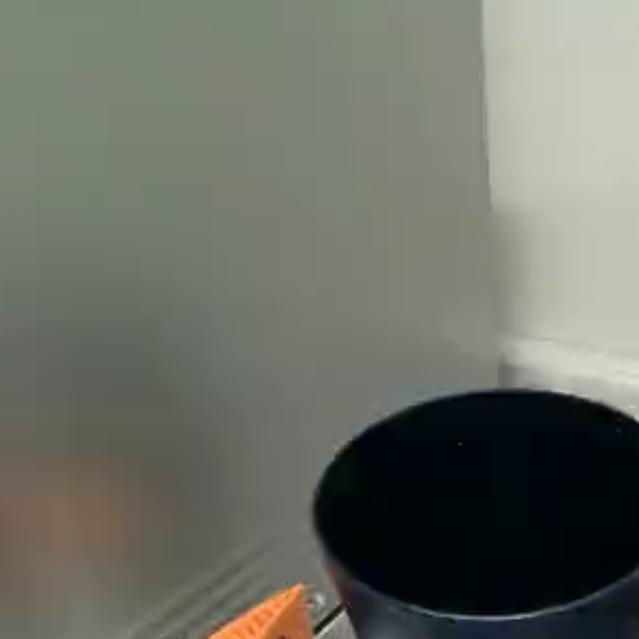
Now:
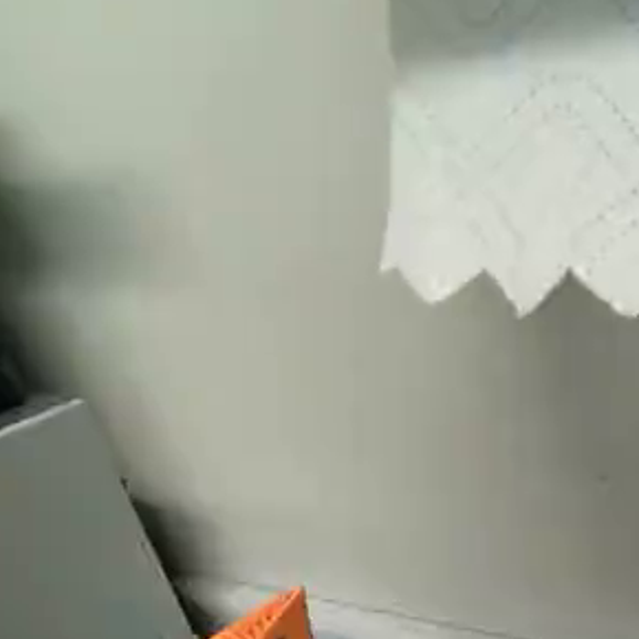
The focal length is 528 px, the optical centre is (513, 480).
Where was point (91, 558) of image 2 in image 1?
[438, 176]
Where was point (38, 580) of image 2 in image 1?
[383, 165]
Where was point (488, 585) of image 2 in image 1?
out of view
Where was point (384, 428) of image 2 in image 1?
out of view
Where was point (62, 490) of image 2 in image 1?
[430, 26]
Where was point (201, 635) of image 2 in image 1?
hidden
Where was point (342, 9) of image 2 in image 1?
out of view
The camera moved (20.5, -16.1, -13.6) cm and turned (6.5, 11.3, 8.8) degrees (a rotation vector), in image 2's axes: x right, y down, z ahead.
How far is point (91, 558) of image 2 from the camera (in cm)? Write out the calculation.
In image 1: (438, 176)
Lens distortion: small
Corrected for the turn = (438, 176) rotated by (-6.5, -11.3, -8.8) degrees = (293, 259)
Parallax in y = 259 - 558 = -299 px
Pixels from centre = 259 - 480 = -221 px
Depth = (focal length · move down - pixels from centre · move ahead) / parallax = (528 · (-16.1) - (-221) · (-13.6)) / (-299) = (-8500.8 - 3005.6) / (-299) = -11506.4 / (-299) = 38.5 cm
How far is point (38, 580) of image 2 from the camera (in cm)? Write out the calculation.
In image 1: (383, 165)
Lens distortion: small
Corrected for the turn = (383, 165) rotated by (-6.5, -11.3, -8.8) degrees = (232, 252)
Parallax in y = 252 - 580 = -328 px
Pixels from centre = 252 - 480 = -228 px
Depth = (focal length · move down - pixels from centre · move ahead) / parallax = (528 · (-16.1) - (-228) · (-13.6)) / (-328) = (-8500.8 - 3100.8) / (-328) = -11601.6 / (-328) = 35.4 cm
